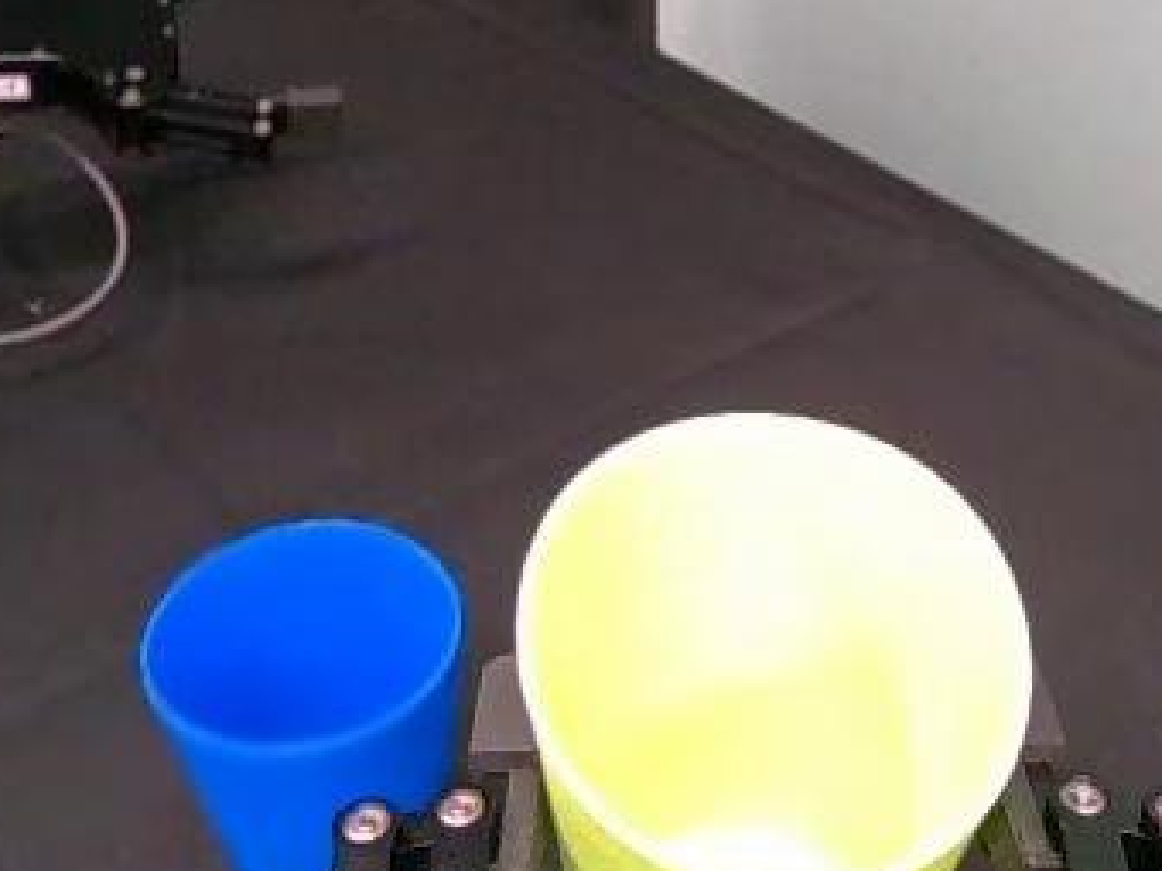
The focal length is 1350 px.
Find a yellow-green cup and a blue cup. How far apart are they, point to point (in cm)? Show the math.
Yellow-green cup: pixel (770, 619), depth ≈ 18.7 cm
Blue cup: pixel (299, 654), depth ≈ 31.2 cm
Offset in the image plane ≈ 10.6 cm
Depth offset = 31.2 - 18.7 = 12.5 cm
Total distance = √(offset in the image plane² + depth offset²) = √(10.6² + 12.5²) = 16.4 cm
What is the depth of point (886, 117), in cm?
99.5
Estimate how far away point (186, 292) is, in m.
0.521
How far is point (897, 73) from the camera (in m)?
0.972
